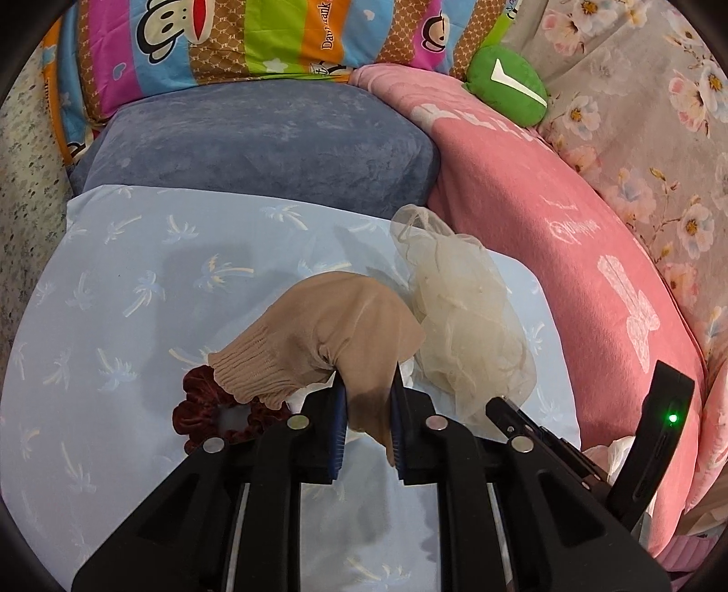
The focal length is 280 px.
The direct distance between the surface at [337, 252] and the surface at [235, 202] works out to 5 inches.
Seen from the camera, the surface at [381, 201] lies at a depth of 23 inches.
Seen from the camera, the surface at [453, 433] lies at a depth of 3 inches.
The surface at [269, 435] is at a depth of 3 inches.
From the lens, the surface at [310, 64] is about 22 inches away.
